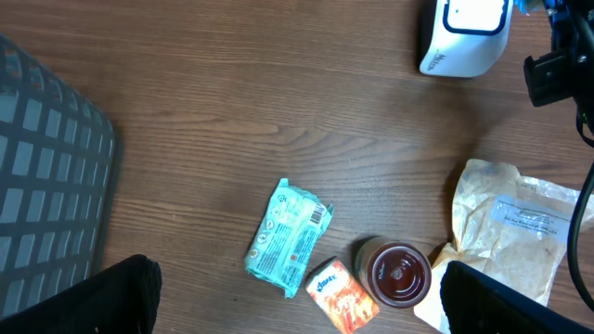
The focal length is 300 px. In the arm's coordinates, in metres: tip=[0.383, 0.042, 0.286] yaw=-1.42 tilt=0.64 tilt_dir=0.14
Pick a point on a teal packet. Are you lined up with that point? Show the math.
Teal packet: at (295, 222)
Spot straight below the gripper: (295, 237)
Gap right in the image: about 0.001 m
Gap up in the image: about 0.018 m
Image right, in the arm's axes = (cos(yaw), sin(yaw)) = (cos(-1.42), sin(-1.42)) = (0.150, -0.989)
Image up, in the arm's axes = (-sin(yaw), cos(yaw)) = (0.989, 0.150)
Move = gap right * image right + gap up * image up = 0.001 * (0.150, -0.989) + 0.018 * (0.989, 0.150) = (0.018, 0.002) m
Target = tip + move = (0.383, 0.042) + (0.018, 0.002) = (0.401, 0.044) m
Length of the move = sqrt(0.018^2 + 0.002^2) = 0.018 m
Lined up (within 0.02 m)? 0.018 < 0.02, so yes
